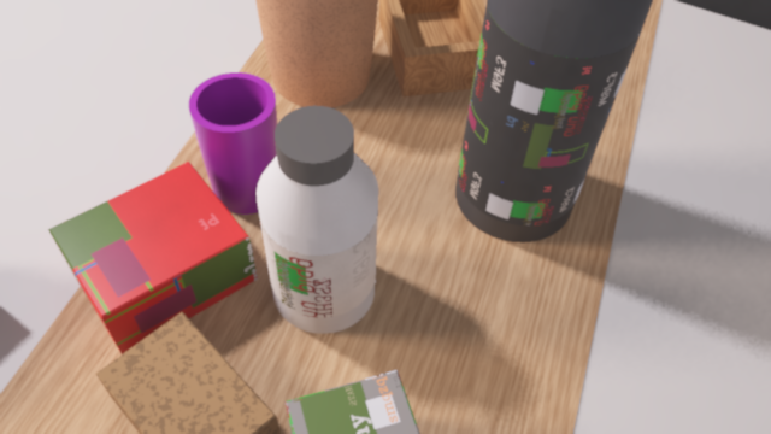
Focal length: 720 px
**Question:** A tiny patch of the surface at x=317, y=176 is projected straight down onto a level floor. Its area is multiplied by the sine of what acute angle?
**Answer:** 0°.

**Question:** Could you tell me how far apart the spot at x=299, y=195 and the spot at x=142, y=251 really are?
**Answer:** 9 centimetres.

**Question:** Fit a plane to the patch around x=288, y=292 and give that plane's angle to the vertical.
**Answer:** 0°.

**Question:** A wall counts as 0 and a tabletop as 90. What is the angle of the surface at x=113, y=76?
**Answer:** 90°.

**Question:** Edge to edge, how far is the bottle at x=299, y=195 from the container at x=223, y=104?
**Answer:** 3 centimetres.

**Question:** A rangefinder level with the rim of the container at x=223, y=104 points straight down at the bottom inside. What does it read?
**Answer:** 6 centimetres.

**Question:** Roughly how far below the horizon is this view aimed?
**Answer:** 52°.

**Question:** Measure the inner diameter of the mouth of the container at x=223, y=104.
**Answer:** 3 centimetres.

